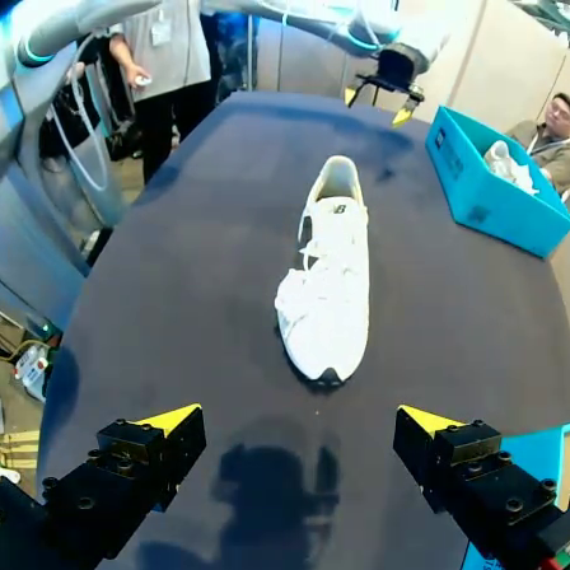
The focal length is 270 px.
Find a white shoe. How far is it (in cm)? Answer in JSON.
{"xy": [321, 302], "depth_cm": 27.3}
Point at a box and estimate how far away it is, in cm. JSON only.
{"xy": [487, 204], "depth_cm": 39.0}
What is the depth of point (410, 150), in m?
0.57
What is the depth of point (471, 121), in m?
0.50
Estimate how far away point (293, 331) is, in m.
0.28
